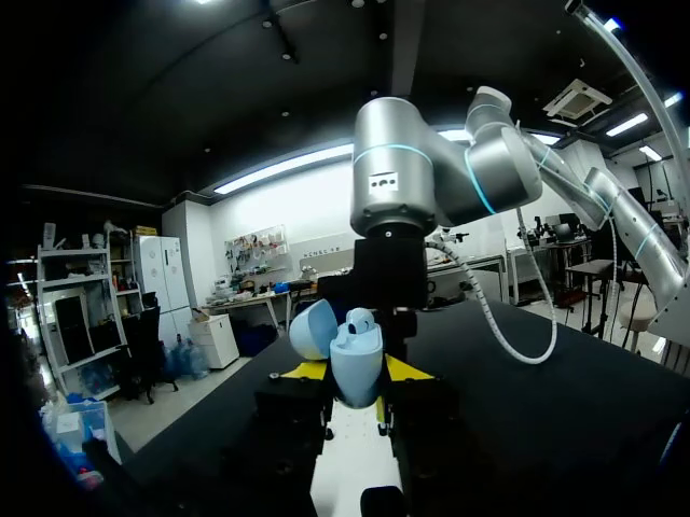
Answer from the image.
- The spot at pixel (250,167) or the spot at pixel (548,313): which one is farther away from the camera?
a) the spot at pixel (250,167)
b) the spot at pixel (548,313)
- a) the spot at pixel (250,167)
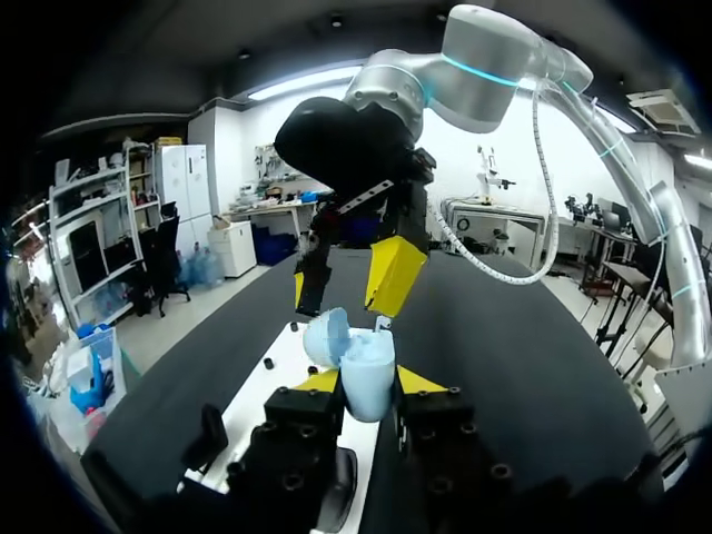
- The spot at pixel (266,461) or the light blue earbud case at (365,358): which one is farther away from the camera?
a) the light blue earbud case at (365,358)
b) the spot at pixel (266,461)
- a) the light blue earbud case at (365,358)
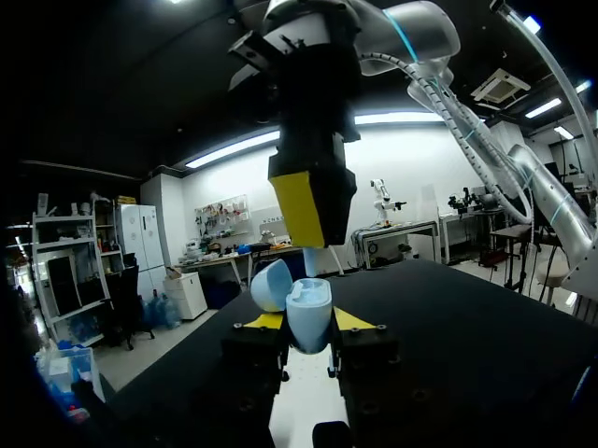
- The case at (308,314) or the spot at pixel (254,147): which one is farther away from the camera?
a) the spot at pixel (254,147)
b) the case at (308,314)
- a) the spot at pixel (254,147)
